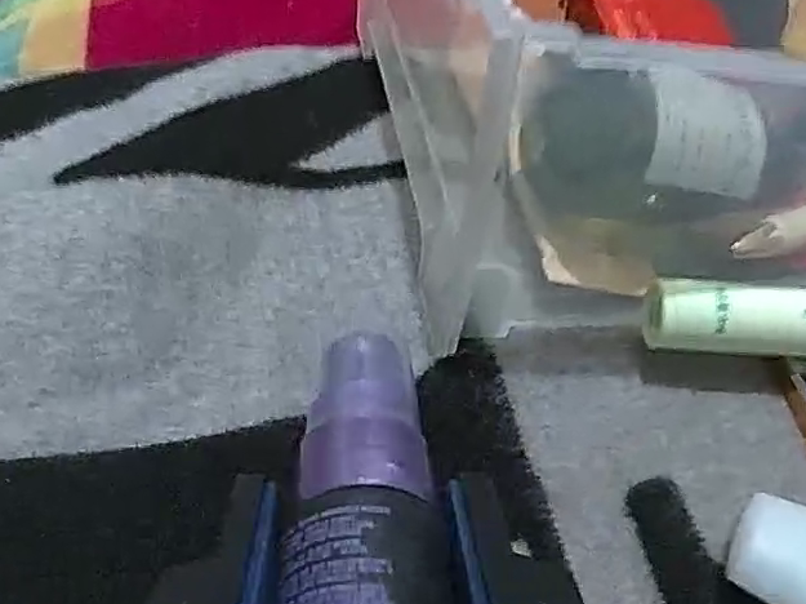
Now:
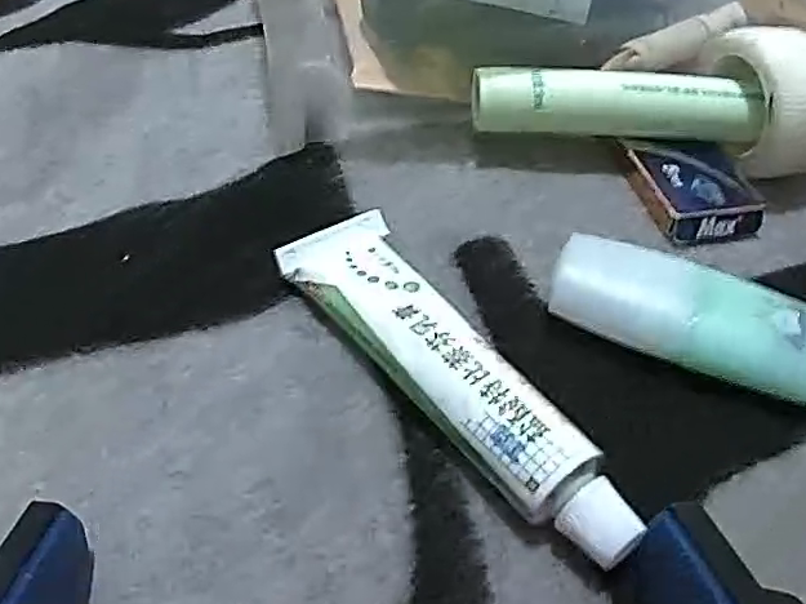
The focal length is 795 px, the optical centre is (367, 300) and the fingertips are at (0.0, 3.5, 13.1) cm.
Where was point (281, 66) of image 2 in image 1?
[438, 241]
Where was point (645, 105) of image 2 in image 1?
out of view
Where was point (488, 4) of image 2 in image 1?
[672, 186]
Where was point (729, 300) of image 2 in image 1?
out of view
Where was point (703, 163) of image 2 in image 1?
out of view
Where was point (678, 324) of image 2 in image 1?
out of view
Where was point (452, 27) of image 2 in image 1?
[626, 205]
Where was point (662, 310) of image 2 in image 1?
out of view
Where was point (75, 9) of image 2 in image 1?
[185, 125]
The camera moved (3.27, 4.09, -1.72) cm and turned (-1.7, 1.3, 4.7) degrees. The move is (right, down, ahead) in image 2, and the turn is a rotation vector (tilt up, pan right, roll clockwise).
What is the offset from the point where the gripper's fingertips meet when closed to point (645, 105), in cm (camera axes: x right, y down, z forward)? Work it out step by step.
Same point in image 1: out of view, so can't triangulate
Depth by eye ≈ 17.9 cm
Right of the camera ≈ 6.7 cm
Down from the camera ≈ -4.7 cm
From the fingertips = (right, down, depth) - fingertips = (6.7, -4.7, 17.9) - (0.0, 3.5, 13.1) = (6.7, -8.2, 4.8) cm
Between the fingers? no
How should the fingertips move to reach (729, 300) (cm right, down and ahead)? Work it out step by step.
Same point in image 1: out of view, so can't triangulate
Depth by eye ≈ 14.2 cm
Right of the camera ≈ 7.0 cm
Down from the camera ≈ 0.0 cm
From the fingertips = (right, down, depth) - fingertips = (7.0, 0.0, 14.2) - (0.0, 3.5, 13.1) = (7.0, -3.5, 1.1) cm
Between the fingers? no
